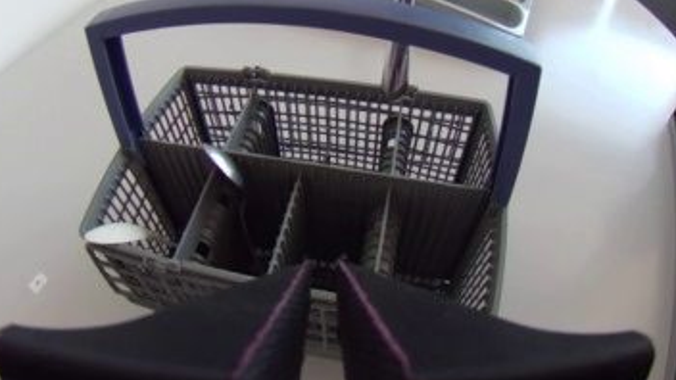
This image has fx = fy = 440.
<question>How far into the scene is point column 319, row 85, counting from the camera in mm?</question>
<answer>about 280mm</answer>
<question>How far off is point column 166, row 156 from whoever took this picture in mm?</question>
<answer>about 250mm</answer>
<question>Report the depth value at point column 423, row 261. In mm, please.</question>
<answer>about 283mm</answer>
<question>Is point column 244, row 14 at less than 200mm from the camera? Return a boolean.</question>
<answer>true</answer>
